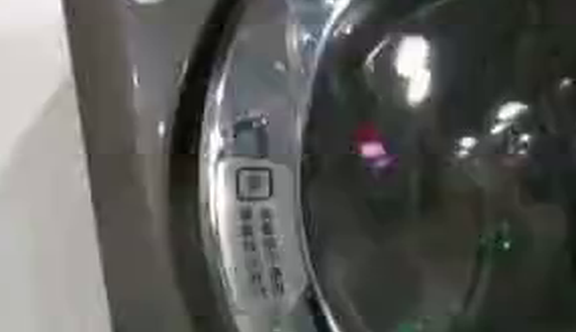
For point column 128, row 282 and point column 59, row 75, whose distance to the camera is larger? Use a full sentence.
Measured from the camera, the farther of point column 128, row 282 and point column 59, row 75 is point column 59, row 75.
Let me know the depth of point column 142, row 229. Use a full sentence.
Seen from the camera, point column 142, row 229 lies at a depth of 47.7 centimetres.
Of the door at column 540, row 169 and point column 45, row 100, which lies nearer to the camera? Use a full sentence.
The nearer to the camera, of the door at column 540, row 169 and point column 45, row 100, is the door at column 540, row 169.
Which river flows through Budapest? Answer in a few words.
The Danube
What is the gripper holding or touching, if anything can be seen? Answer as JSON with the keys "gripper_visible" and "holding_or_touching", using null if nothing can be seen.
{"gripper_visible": false, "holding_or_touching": null}
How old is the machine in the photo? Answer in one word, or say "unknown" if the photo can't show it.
Unknown
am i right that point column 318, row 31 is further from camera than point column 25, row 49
Nope.
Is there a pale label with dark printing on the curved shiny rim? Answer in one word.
Yes
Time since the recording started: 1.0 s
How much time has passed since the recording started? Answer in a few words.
1.0 s
